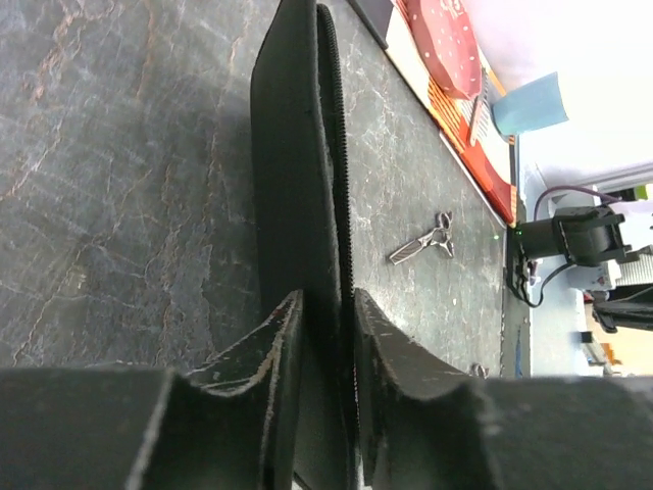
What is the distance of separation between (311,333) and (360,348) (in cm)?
3.5

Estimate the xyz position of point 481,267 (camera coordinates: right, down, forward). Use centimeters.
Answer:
(20.5, 3.0, 55.1)

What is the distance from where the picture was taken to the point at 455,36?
557 millimetres

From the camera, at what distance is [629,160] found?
33.58 inches

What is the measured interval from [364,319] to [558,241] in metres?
0.612

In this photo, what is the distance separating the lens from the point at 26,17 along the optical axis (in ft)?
0.581

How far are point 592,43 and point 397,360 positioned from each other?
82.6 cm

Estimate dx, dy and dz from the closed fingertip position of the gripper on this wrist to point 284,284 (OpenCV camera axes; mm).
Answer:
(-20, -2, 28)

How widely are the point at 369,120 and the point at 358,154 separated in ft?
0.161

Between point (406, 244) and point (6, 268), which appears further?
point (406, 244)

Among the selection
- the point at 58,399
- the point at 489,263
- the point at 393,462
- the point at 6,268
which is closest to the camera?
the point at 58,399

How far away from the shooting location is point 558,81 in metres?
0.637

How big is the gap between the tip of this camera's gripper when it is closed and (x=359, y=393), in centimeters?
3.6

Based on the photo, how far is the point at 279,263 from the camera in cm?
18.3

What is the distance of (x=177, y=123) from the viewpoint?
227mm

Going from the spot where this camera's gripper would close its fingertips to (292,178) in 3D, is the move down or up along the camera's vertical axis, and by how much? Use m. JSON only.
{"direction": "up", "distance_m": 0.047}

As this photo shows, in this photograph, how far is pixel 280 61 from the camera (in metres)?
0.175

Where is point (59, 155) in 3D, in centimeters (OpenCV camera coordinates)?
(-12.3, -4.1, 17.8)

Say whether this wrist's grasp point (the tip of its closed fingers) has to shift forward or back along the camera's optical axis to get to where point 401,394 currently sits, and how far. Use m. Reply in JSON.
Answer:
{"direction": "back", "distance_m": 0.092}

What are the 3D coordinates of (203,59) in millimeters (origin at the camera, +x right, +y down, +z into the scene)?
(-81, -117, 248)

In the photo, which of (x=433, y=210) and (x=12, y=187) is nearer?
(x=12, y=187)

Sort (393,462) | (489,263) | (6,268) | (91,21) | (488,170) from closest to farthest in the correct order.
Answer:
(393,462), (6,268), (91,21), (489,263), (488,170)

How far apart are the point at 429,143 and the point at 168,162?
0.349 metres

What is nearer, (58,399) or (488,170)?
(58,399)

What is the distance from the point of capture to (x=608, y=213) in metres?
0.571

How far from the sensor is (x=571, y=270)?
3.151ft

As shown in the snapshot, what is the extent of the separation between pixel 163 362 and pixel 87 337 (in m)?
0.038
